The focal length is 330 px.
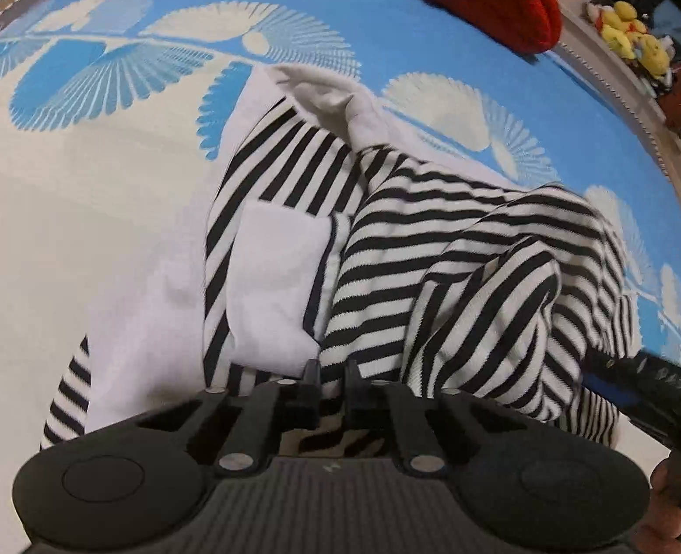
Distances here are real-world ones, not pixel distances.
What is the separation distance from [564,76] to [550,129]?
0.37 meters

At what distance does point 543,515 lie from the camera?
0.122 ft

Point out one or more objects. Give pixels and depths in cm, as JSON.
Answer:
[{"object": "white pocket", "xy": [278, 275], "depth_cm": 18.0}, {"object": "blue-and-cream bedspread", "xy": [102, 179], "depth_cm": 18.7}]

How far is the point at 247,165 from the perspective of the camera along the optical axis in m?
0.20

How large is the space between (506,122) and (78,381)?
504mm

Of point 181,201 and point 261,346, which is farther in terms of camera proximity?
point 181,201

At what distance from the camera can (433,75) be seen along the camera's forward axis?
1.106 feet

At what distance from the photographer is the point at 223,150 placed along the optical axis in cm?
20.3

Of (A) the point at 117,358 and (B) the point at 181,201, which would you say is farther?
(B) the point at 181,201

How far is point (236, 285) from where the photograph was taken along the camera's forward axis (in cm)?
17.7

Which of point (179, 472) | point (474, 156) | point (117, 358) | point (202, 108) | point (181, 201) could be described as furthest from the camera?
point (474, 156)

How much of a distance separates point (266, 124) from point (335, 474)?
0.735ft

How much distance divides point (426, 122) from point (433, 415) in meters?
0.29

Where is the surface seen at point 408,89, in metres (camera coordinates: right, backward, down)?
(0.076, -0.309, -0.206)

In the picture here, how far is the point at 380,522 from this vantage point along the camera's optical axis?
4.3 centimetres

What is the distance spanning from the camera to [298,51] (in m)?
0.28

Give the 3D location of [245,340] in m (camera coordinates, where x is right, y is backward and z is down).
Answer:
(-0.051, -0.166, 0.033)

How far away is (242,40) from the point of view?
272 millimetres
